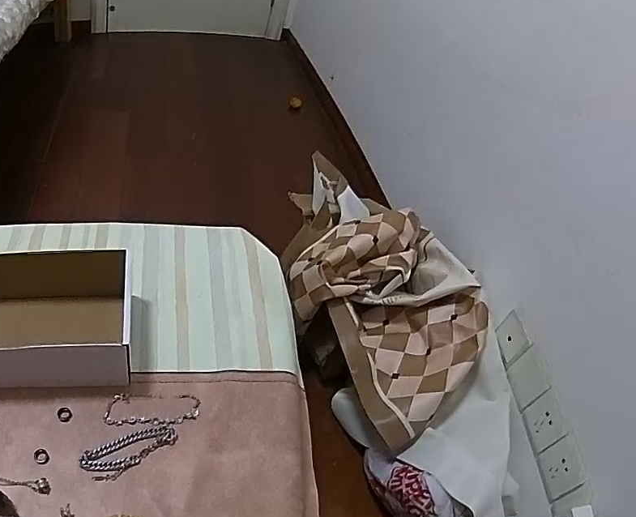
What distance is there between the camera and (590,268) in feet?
2.396

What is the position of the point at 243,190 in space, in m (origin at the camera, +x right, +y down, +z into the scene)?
(-0.208, -0.201, 1.430)

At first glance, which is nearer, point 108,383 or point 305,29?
point 108,383

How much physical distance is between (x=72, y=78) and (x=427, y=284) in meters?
1.597

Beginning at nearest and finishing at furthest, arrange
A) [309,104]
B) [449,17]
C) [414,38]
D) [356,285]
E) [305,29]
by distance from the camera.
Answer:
[356,285] < [449,17] < [414,38] < [309,104] < [305,29]

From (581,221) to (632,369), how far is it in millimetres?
251

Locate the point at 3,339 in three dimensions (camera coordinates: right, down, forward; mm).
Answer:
(-317, 69, 432)

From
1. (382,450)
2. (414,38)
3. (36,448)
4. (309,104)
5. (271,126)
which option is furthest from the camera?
(309,104)

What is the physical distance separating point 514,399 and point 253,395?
1.955 feet

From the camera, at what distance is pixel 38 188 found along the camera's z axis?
1.240m

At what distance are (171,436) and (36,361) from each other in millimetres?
140

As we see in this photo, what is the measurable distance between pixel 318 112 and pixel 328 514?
1.501 m

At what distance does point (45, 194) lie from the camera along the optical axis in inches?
48.43

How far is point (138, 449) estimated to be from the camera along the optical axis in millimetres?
397

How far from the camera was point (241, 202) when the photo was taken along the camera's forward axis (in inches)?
54.71

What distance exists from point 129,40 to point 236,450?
2222mm

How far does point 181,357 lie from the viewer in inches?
18.76

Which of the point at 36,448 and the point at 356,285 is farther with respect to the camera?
the point at 356,285

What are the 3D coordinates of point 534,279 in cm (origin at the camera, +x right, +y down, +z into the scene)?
(39.6, 1.9, 85.7)

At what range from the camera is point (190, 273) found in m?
0.558

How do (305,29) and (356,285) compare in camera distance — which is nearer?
(356,285)

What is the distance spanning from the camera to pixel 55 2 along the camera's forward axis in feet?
6.062

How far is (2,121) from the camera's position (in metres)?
1.447
